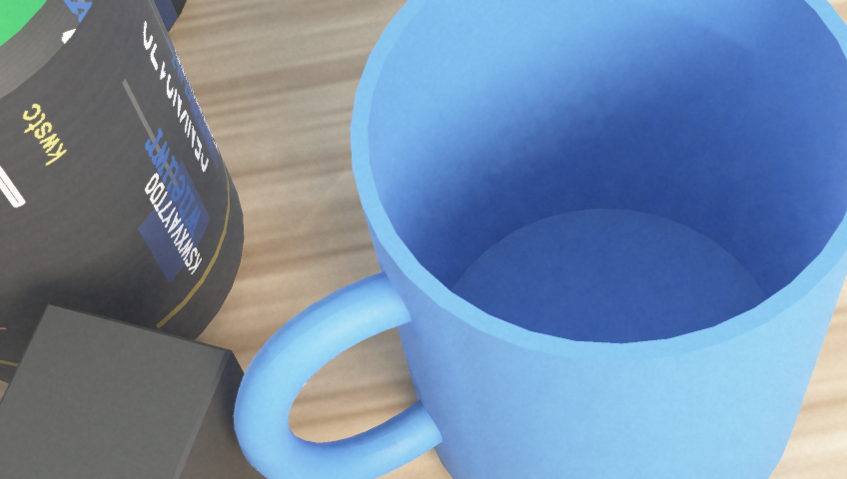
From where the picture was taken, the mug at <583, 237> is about 34.5 centimeters away.
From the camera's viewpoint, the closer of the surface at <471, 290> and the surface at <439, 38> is the surface at <439, 38>.
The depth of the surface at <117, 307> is 30.9 centimeters.
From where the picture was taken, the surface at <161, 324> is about 32.5 centimeters away.
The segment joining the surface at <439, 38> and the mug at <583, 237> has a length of 9.5 centimeters.
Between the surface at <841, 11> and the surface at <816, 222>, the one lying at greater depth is the surface at <841, 11>.
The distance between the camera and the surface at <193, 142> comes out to 30.8 centimeters.
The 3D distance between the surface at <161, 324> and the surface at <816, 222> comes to 14.6 centimeters.
